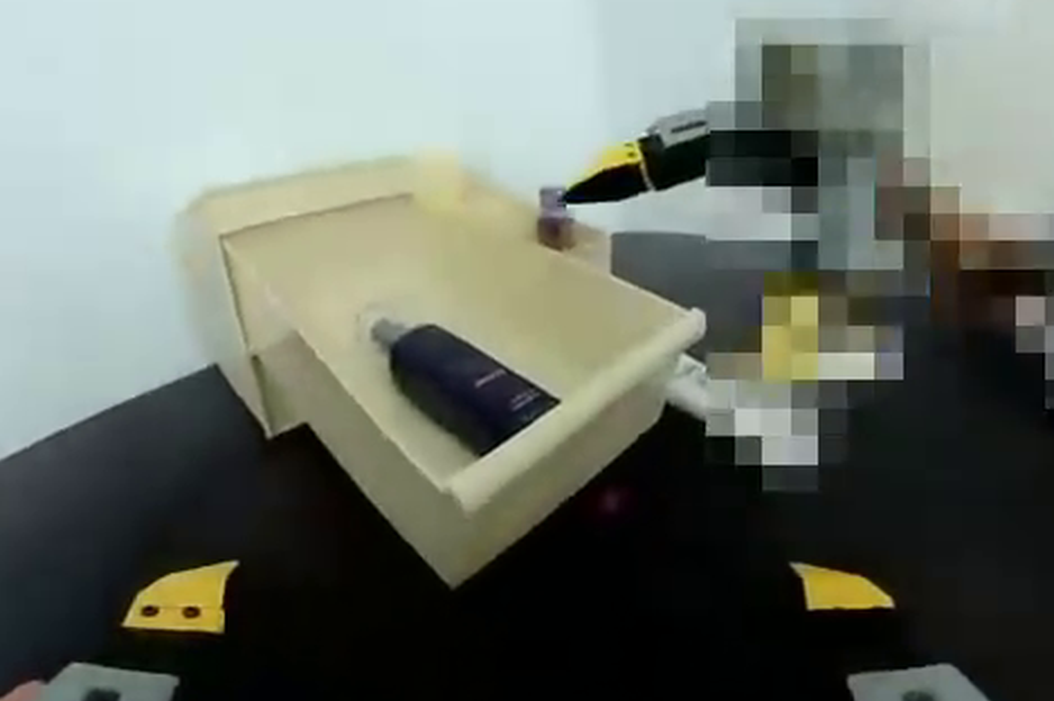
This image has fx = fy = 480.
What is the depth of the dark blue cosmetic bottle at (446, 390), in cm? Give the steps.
Physical size ≈ 3.3 cm
Edge pixels: (427, 416), (477, 349)
Size in the image = √((477 − 427)² + (416 − 349)²) = 84 px
Distance = focal length × physical size / size in the image = 480 × 3.3 / 84 = 18.9 cm
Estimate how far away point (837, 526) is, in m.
0.14
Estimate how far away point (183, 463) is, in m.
0.23
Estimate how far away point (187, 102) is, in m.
0.32
